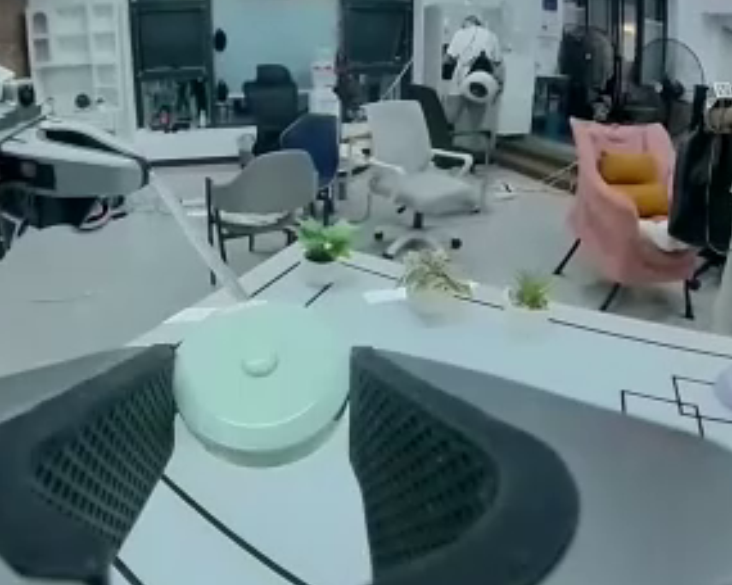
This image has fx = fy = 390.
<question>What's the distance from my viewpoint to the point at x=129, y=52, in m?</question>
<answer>3.039 m.</answer>
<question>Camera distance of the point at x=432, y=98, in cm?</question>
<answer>249.0 cm.</answer>
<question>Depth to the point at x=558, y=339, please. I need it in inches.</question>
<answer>20.8 in.</answer>
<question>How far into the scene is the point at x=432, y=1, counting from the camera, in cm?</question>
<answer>391.4 cm.</answer>
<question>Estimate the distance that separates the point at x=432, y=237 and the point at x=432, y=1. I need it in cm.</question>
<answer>341.6 cm.</answer>
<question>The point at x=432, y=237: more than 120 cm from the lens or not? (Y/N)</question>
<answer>Y.</answer>
